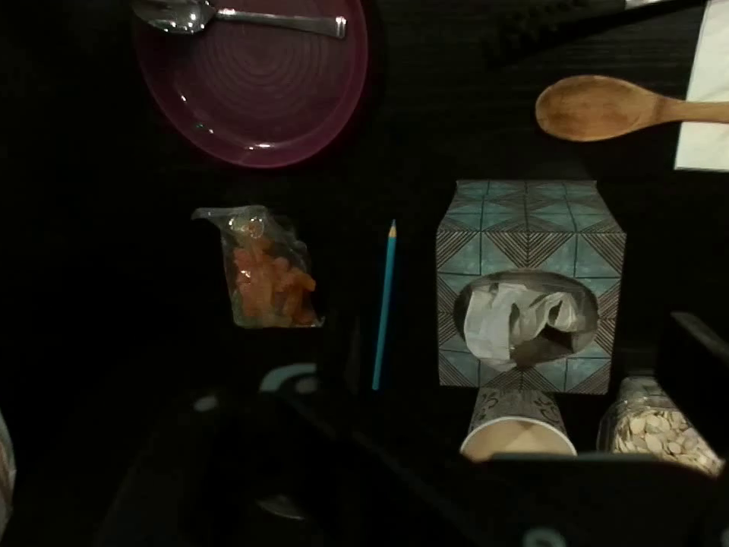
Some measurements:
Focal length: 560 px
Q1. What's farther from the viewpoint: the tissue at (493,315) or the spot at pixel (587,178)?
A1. spot at pixel (587,178)

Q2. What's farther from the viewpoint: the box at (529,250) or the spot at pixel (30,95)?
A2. spot at pixel (30,95)

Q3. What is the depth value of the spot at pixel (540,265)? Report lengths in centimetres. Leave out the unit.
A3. 32.6

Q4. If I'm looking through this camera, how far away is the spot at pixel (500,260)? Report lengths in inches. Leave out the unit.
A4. 13.0

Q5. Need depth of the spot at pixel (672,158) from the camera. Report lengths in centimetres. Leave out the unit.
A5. 40.4

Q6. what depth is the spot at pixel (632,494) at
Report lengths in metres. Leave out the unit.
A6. 0.085

